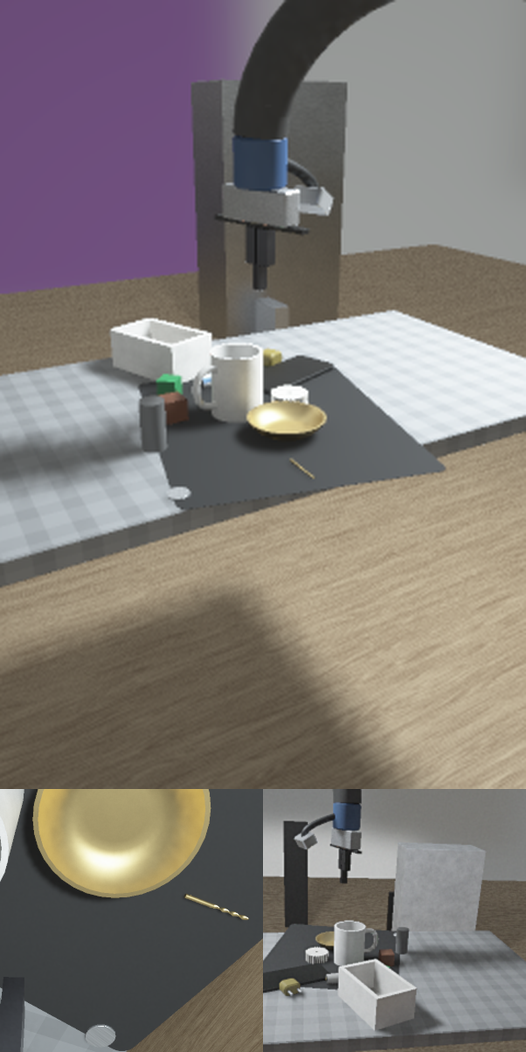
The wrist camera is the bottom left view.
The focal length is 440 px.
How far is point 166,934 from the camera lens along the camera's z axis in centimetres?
32.9

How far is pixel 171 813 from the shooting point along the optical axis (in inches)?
10.75

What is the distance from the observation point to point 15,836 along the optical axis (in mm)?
273

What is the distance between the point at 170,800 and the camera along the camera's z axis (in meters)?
0.269

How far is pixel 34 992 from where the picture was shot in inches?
13.53

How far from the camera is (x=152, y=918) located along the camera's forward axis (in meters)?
0.320

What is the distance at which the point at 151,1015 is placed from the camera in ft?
1.219

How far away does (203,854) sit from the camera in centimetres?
29.8

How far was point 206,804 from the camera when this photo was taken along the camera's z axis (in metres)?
0.256
